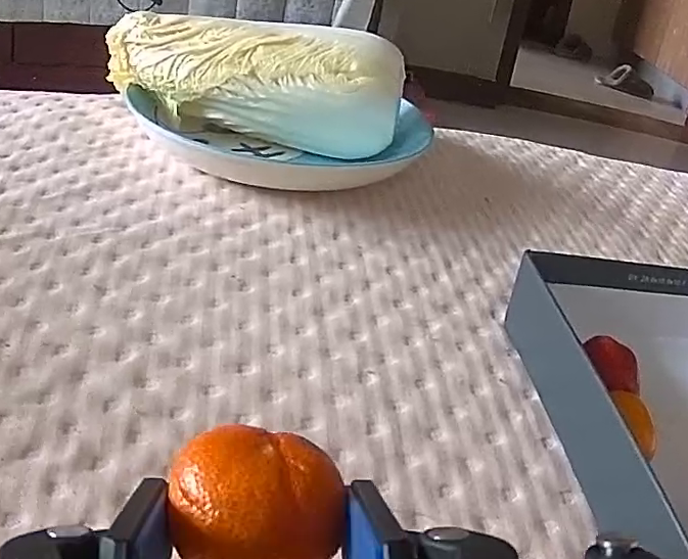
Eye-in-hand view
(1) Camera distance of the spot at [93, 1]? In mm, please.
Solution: The camera is 1616 mm from the spot at [93, 1].
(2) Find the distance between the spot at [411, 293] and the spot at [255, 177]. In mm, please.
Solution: About 114 mm, straight-line.
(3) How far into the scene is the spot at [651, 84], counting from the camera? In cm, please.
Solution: 315.1 cm.
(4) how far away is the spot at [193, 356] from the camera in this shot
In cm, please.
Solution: The depth is 30.7 cm.
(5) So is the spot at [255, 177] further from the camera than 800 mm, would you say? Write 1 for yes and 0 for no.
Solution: 0
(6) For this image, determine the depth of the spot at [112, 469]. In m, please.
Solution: Maybe 0.246 m.
